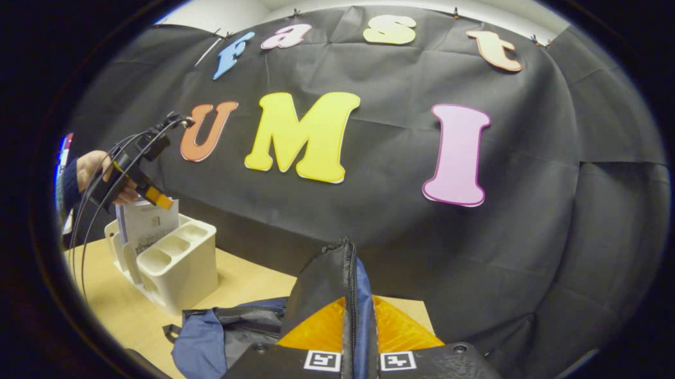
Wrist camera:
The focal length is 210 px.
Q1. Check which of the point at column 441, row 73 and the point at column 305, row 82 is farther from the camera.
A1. The point at column 305, row 82

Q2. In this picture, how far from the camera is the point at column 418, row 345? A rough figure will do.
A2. 62 mm

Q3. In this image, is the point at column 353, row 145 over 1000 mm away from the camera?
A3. Nope

